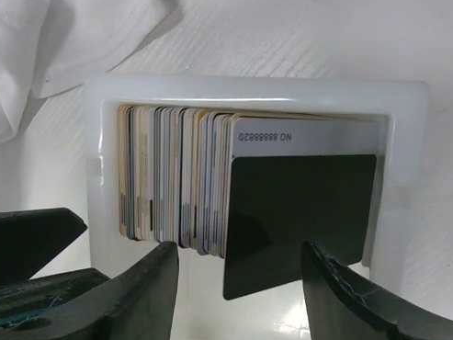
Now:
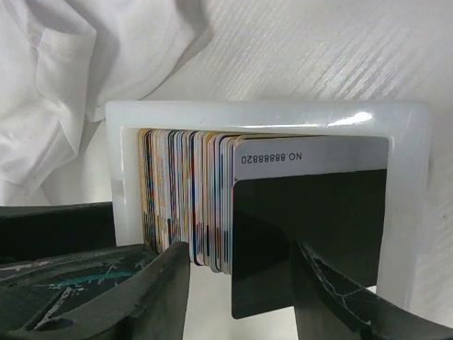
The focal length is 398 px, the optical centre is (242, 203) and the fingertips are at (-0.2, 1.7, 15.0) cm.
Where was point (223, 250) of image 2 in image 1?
[212, 231]
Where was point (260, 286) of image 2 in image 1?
[250, 268]
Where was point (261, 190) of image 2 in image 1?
[259, 168]
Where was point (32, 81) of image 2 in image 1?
out of view
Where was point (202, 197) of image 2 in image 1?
[191, 176]
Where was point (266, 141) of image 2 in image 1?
[264, 120]
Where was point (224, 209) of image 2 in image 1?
[215, 189]
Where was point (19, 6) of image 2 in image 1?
out of view
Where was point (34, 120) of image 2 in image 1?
out of view
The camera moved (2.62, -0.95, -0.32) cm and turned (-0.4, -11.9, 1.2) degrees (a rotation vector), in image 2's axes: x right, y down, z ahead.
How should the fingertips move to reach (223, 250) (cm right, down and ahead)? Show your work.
Match in image 1: (212, 231)
Lens distortion: small
Without the rotation = (212, 231) rotated by (0.4, 11.9, -1.2) degrees = (296, 228)
Shift in x = 296 − 223 = 73 px
Pixels from centre = 296 − 242 = 54 px
Depth = (focal length × move right − pixels from centre × move ahead) ÷ shift = (398 × 2.62 − 54 × (-0.32)) ÷ 73 = (1042.76 − (-17.28)) ÷ 73 = 1060.04 ÷ 73 = 14.5 cm
Right of the camera = (x − centre x) × depth ÷ focal length = (223 − 242) × 14.5 ÷ 398 = -0.7 cm
Down from the camera = (y − centre y) × depth ÷ focal length = (250 − 203) × 14.5 ÷ 398 = 1.7 cm
From the fingertips = (right, down, depth) − fingertips = (-0.7, 1.7, 14.5) − (-0.2, 1.7, 15.0) = (-0.5, 0.0, -0.5) cm
Would the fingertips close on that exact spot? yes
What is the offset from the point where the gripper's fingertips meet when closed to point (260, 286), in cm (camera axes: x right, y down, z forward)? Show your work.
Match in image 1: (250, 268)
Lens distortion: small
Without the rotation = (250, 268) rotated by (0.4, 11.9, -1.2) degrees = (336, 266)
Shift in x = 336 − 260 = 76 px
Pixels from centre = 336 − 242 = 94 px
Depth = (focal length × move right − pixels from centre × move ahead) ÷ shift = (398 × 2.62 − 94 × (-0.32)) ÷ 76 = (1042.76 − (-30.08)) ÷ 76 = 1072.84 ÷ 76 = 14.1 cm
Right of the camera = (x − centre x) × depth ÷ focal length = (260 − 242) × 14.1 ÷ 398 = 0.6 cm
Down from the camera = (y − centre y) × depth ÷ focal length = (286 − 203) × 14.1 ÷ 398 = 2.9 cm
From the fingertips = (right, down, depth) − fingertips = (0.6, 2.9, 14.1) − (-0.2, 1.7, 15.0) = (0.8, 1.2, -0.9) cm
Would the fingertips close on that exact spot? yes
